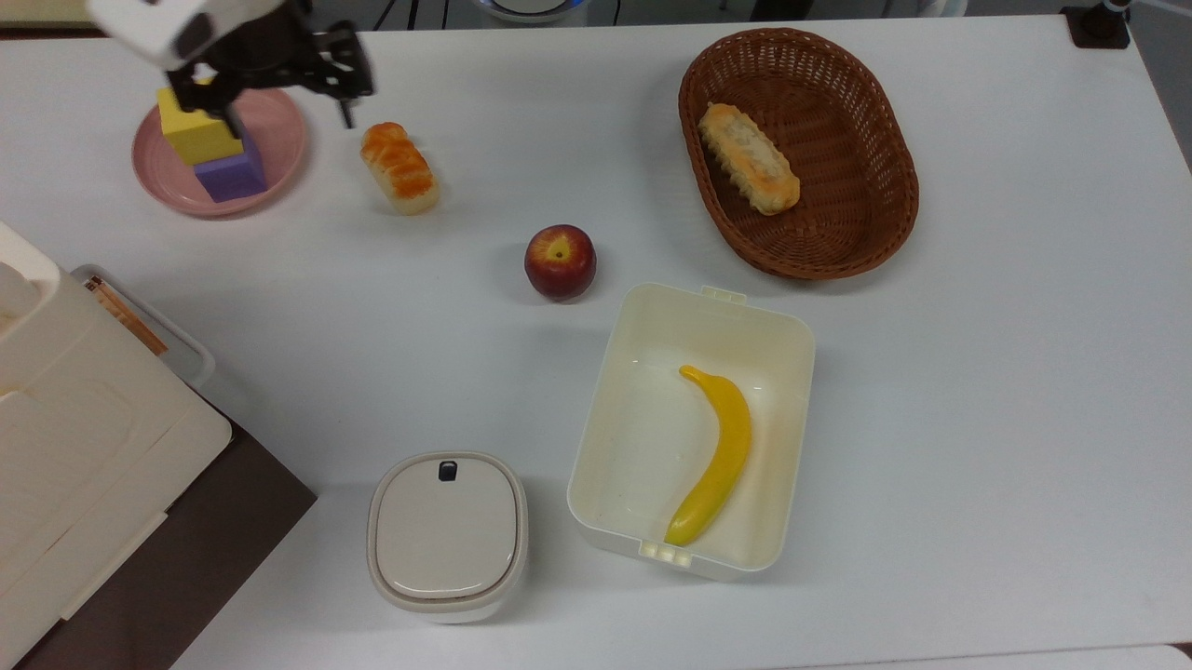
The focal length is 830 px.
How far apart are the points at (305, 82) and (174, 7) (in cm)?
14.4
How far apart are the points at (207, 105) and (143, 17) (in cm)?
16.4
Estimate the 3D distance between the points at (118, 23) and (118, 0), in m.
0.015
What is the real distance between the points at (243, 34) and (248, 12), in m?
0.027
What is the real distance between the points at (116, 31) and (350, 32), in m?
0.168
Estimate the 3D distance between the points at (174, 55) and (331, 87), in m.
0.157
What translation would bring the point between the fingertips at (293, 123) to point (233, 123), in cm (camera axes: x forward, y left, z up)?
-3.0, 3.9, -0.8
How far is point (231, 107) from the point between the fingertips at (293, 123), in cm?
5.1
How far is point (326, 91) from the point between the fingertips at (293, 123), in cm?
6.7
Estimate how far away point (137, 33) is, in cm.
50.0
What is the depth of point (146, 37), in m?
0.500
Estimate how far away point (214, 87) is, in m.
0.661
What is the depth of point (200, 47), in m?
0.613
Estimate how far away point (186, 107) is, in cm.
65.0
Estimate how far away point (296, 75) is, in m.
0.629
